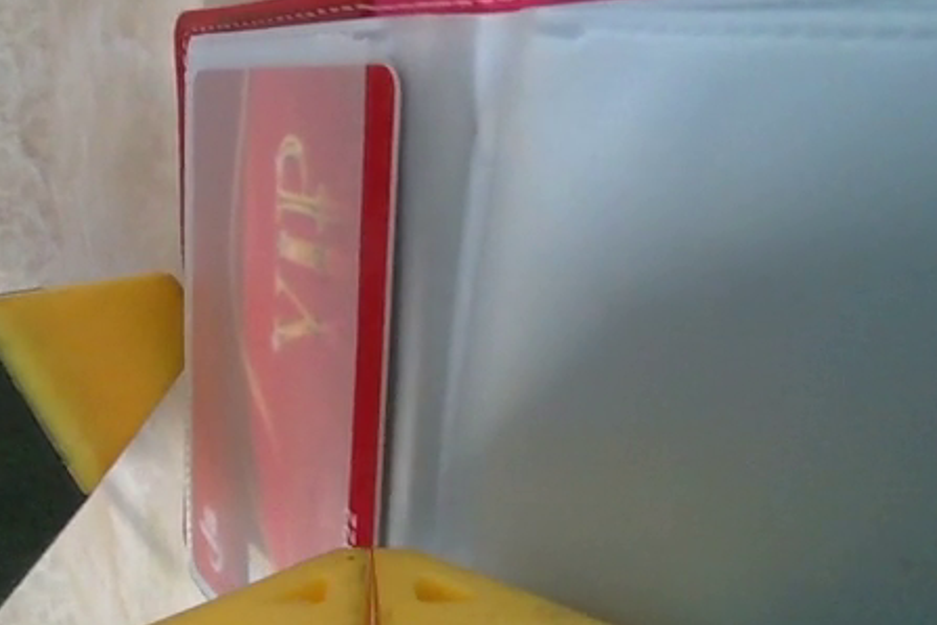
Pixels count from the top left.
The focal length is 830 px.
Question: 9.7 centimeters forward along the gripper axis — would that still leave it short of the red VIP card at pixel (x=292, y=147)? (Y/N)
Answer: N

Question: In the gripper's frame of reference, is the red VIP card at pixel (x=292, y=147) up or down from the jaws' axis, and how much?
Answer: up 3.9 centimeters

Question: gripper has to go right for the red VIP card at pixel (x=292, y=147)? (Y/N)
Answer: N

